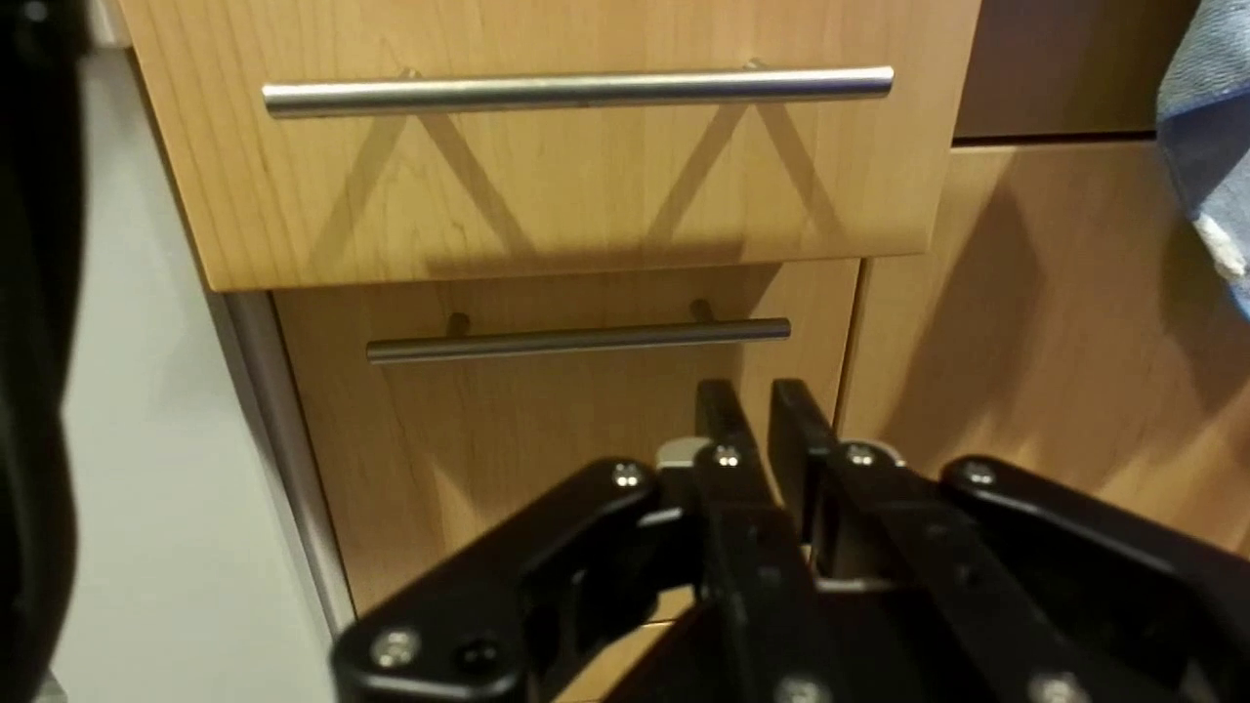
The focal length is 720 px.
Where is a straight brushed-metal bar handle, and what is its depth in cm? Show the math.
Position in the image: (577, 92)
Opposite edges: (263, 98), (892, 78)
Size in the image = √((892 - 263)² + (98 - 78)²) = 629 px
Real size ≈ 20.6 cm
Distance from the camera = focal length × real size / size in the image = 720 × 20.6 / 629 = 23.6 cm
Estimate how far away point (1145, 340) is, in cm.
43.8
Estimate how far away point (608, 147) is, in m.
0.275
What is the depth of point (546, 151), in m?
0.273
